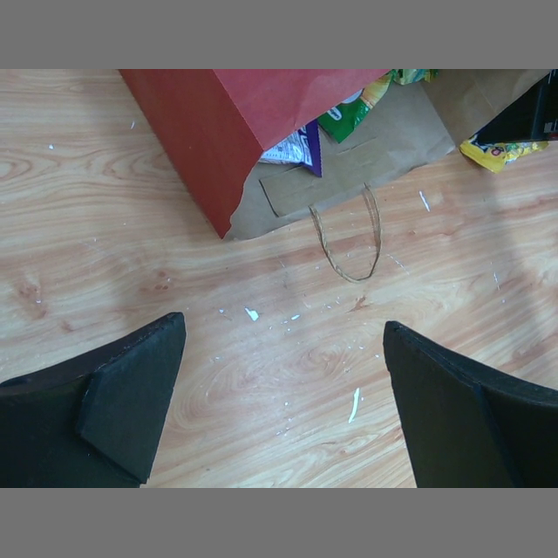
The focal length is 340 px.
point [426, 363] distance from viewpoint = 10.3 centimetres
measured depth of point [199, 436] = 27.7 centimetres
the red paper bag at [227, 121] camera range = 17.0 centimetres
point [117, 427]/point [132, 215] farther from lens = point [132, 215]
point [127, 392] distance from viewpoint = 9.7 centimetres
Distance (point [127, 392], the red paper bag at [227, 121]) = 13.5 centimetres
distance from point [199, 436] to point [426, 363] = 23.1 centimetres
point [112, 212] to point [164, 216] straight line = 4.0 centimetres
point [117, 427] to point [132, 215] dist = 22.4 centimetres
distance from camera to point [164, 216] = 28.8 centimetres
